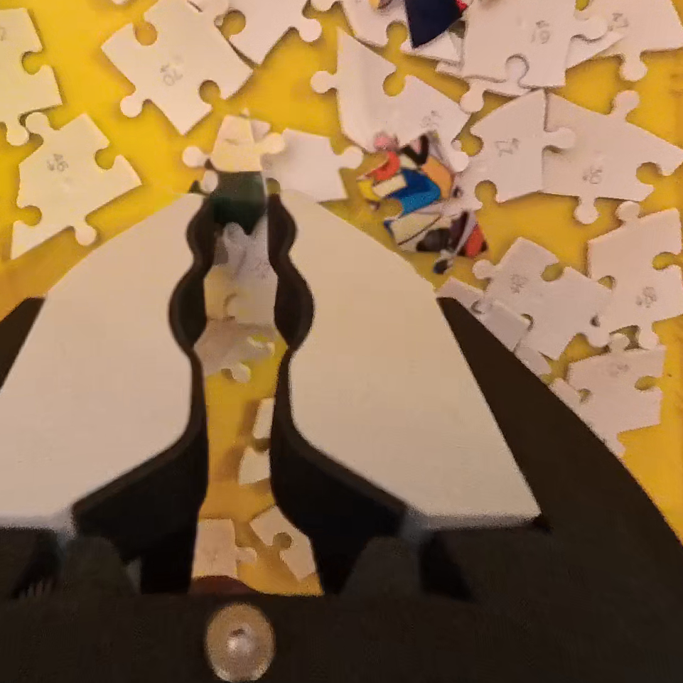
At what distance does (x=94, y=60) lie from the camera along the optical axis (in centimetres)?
12.6

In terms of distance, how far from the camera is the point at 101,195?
0.452ft

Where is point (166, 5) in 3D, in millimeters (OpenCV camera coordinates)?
(-42, -81, 121)

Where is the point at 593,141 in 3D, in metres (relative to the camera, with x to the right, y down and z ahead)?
(0.063, -0.053, 0.154)

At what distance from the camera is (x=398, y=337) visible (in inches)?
3.54

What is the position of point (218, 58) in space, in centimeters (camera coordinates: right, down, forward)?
(-3.1, -7.0, 12.9)

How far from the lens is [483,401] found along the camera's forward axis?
8.3cm

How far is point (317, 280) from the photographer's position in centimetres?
9.8

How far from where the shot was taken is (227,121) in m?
0.134

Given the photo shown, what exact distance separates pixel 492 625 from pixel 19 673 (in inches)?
1.59

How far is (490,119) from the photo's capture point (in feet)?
0.484

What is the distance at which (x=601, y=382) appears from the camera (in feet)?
0.604

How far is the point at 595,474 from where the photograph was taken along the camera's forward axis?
0.076 metres
